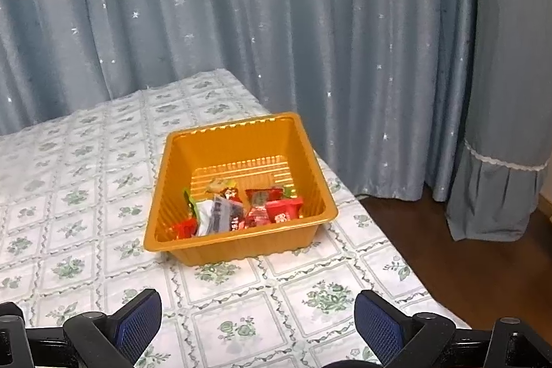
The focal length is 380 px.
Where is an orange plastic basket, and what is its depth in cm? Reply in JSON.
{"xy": [269, 151], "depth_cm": 62.5}
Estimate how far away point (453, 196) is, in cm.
144.1
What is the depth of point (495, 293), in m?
1.212
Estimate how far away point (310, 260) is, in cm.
44.3
